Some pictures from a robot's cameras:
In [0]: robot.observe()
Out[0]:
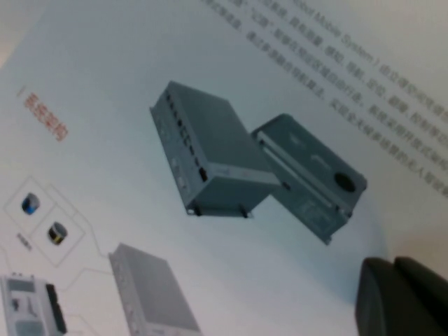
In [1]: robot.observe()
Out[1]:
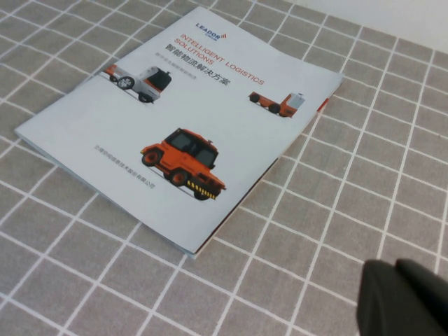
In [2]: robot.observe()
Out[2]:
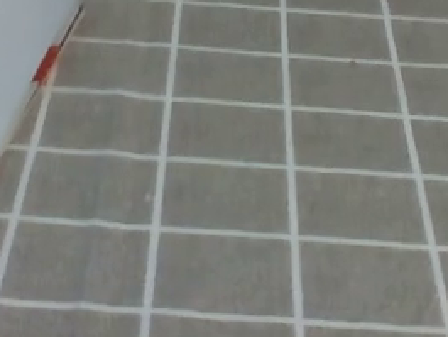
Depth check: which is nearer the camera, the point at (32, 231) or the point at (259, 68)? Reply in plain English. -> The point at (32, 231) is nearer.
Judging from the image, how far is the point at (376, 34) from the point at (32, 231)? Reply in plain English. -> ~20 cm
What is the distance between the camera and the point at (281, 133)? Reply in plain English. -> Maybe 40 cm.
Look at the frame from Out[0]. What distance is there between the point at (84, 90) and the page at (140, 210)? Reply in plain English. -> 5 cm or so.
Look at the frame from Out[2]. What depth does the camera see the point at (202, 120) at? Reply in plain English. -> 41 cm.
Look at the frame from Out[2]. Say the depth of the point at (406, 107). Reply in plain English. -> 43 cm, roughly.
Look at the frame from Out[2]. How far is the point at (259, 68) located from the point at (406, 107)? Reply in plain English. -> Roughly 6 cm.
